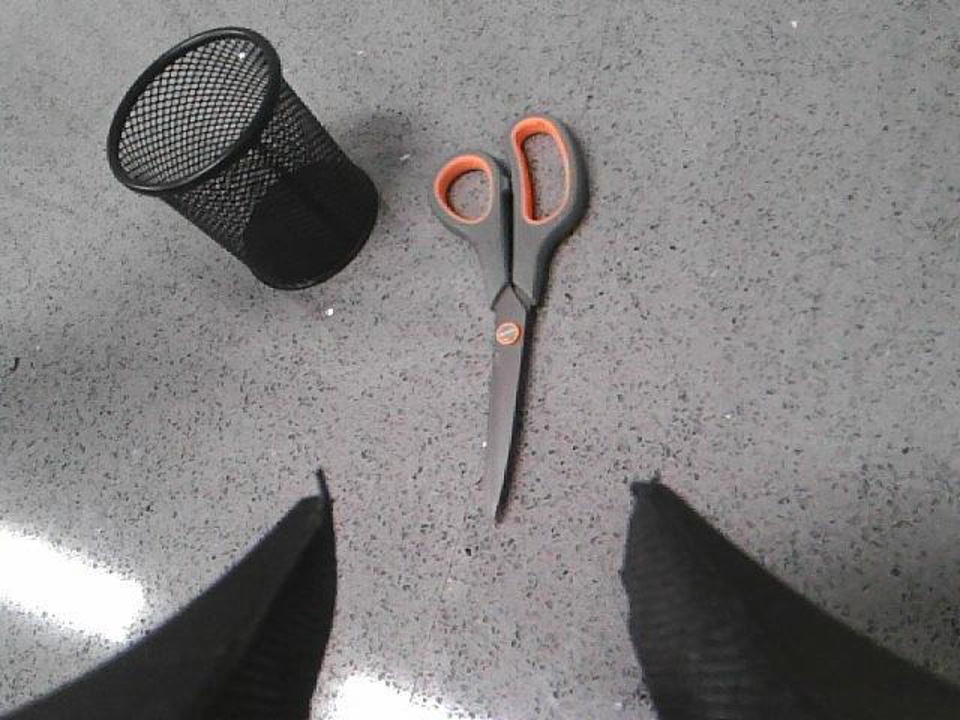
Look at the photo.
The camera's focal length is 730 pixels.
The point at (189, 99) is 79 millimeters above the counter.
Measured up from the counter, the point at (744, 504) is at 0 millimeters.
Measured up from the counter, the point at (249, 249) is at 39 millimeters.
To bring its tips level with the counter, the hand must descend 169 millimeters.
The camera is 281 millimeters above the counter.
